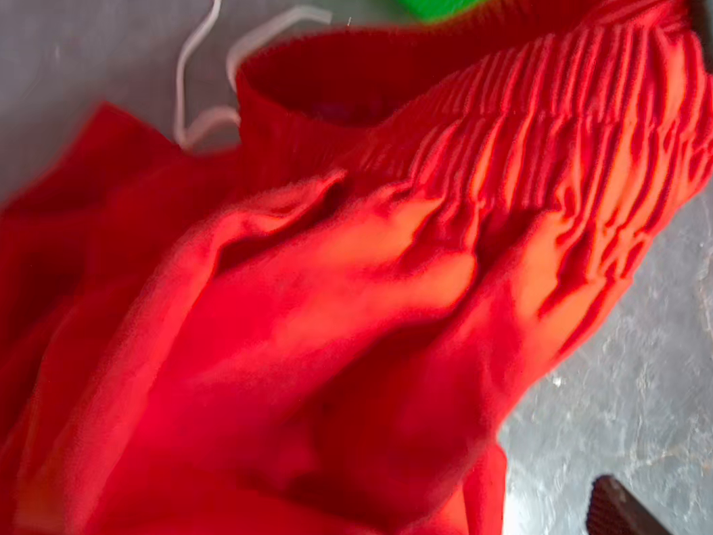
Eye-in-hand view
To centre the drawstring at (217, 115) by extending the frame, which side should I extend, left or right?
left
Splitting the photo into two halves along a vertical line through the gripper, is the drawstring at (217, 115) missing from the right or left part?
right
